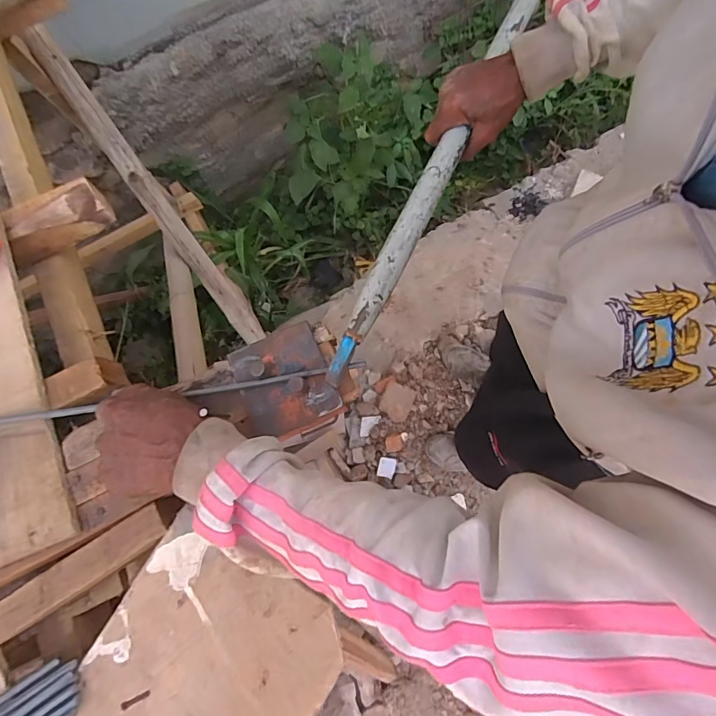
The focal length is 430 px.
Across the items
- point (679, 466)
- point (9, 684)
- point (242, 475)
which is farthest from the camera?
point (9, 684)

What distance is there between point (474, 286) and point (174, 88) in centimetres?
113.2

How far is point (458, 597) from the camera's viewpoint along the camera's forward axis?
0.876 ft

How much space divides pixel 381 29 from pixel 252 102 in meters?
0.52

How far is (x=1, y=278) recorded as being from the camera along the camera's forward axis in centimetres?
48.1

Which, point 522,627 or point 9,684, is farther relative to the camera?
point 9,684

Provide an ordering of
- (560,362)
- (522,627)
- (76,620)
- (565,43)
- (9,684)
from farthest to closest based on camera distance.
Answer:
1. (76,620)
2. (9,684)
3. (565,43)
4. (560,362)
5. (522,627)

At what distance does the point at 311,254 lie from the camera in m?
2.00

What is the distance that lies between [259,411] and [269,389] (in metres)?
0.03

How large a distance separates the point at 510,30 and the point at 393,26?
115.4 centimetres

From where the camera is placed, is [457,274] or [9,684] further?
[457,274]

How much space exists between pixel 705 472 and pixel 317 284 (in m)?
1.99

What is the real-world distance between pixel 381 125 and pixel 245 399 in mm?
1475

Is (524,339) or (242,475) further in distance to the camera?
(524,339)

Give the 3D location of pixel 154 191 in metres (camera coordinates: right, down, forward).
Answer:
(-0.496, -0.413, 1.055)

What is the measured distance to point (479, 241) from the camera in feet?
4.87

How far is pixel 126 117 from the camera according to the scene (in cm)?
126.5

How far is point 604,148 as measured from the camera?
4.851 ft

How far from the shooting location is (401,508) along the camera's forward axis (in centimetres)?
31.9

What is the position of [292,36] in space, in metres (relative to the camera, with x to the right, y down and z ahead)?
(-0.210, -1.036, 1.296)

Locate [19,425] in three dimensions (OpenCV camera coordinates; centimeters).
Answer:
(-33.1, 6.2, 46.2)

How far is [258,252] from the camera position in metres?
1.77

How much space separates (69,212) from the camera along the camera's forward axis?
0.53 meters
